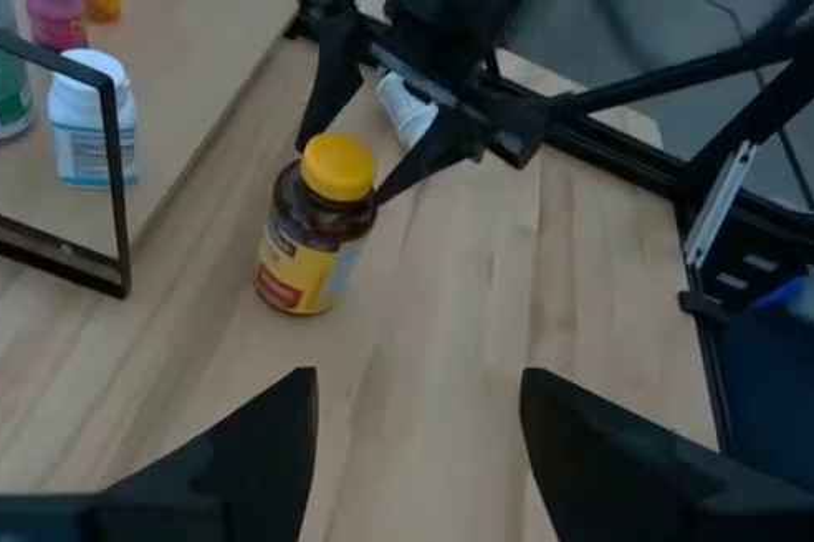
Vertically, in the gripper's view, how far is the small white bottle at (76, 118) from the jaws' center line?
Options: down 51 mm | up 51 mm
up 51 mm
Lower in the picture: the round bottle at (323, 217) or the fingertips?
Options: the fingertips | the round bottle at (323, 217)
the fingertips
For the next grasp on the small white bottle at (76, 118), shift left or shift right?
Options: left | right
left
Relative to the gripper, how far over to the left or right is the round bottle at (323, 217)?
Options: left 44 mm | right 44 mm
left 44 mm
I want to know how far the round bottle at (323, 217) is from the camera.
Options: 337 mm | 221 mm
337 mm
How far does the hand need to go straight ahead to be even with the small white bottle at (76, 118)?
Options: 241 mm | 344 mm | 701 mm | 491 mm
241 mm
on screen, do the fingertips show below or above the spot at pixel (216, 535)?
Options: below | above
above
